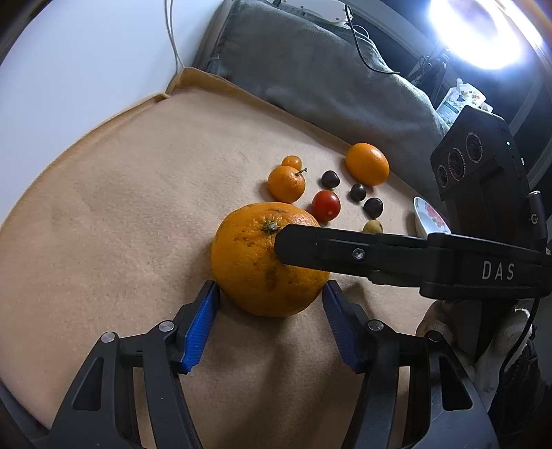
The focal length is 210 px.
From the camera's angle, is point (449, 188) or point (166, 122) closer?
point (449, 188)

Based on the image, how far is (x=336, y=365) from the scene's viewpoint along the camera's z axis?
12.5cm

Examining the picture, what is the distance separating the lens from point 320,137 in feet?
1.14

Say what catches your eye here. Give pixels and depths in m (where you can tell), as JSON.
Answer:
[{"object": "grey cushion", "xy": [320, 76], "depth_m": 0.274}, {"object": "tan cloth", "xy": [120, 214], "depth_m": 0.123}, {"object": "flowered dish", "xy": [430, 217], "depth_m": 0.359}, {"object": "large orange", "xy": [265, 266], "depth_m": 0.103}, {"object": "bright lamp", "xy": [483, 31]}]

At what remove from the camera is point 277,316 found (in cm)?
11.5

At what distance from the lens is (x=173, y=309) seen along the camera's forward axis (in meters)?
0.11

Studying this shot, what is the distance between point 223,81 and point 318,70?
6.11 inches

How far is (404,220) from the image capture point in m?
0.32

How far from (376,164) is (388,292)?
0.636 ft

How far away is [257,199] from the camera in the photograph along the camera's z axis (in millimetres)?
194

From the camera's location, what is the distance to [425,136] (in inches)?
11.96

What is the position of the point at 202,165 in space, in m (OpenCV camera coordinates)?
(-0.066, -0.061, 0.189)

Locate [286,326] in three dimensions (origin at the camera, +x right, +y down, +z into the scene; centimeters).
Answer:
(1.0, 6.5, 13.2)

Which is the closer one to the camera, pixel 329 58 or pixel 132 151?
pixel 132 151

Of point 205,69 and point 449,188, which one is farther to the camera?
point 205,69

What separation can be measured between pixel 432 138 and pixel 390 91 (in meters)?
0.13

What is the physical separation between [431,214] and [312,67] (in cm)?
37.4

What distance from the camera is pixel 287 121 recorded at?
32.8cm
